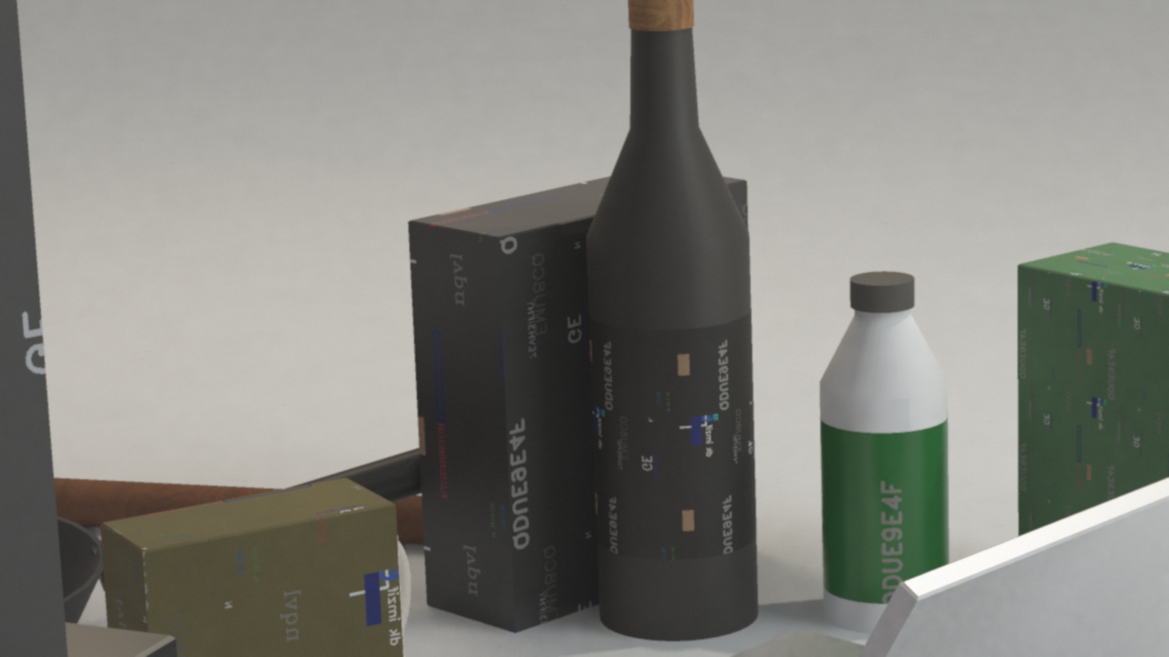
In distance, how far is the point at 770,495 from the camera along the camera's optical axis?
172.0 centimetres

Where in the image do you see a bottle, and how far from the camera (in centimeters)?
(671, 361), 146.5 centimeters

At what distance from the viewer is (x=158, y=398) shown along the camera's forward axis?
6.453 feet

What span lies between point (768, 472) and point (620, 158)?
339 mm

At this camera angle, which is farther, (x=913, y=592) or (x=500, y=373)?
(x=500, y=373)

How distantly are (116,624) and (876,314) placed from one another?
20.04 inches

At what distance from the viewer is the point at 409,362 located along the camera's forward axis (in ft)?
6.664

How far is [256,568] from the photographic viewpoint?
1062 mm

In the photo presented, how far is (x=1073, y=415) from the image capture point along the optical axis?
58.23 inches

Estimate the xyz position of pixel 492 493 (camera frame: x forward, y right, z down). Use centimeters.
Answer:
(150.7, -4.3, 7.8)

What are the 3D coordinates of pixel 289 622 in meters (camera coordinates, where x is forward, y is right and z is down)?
(1.072, -0.099, 0.099)

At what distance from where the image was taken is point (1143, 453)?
57.04 inches

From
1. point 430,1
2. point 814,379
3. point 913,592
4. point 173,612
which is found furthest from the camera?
point 430,1

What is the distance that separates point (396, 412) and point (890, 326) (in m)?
0.507

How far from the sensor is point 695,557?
4.881 ft

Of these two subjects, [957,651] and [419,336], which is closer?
[957,651]

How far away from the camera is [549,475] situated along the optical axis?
1.515 meters

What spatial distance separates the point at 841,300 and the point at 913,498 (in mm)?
681
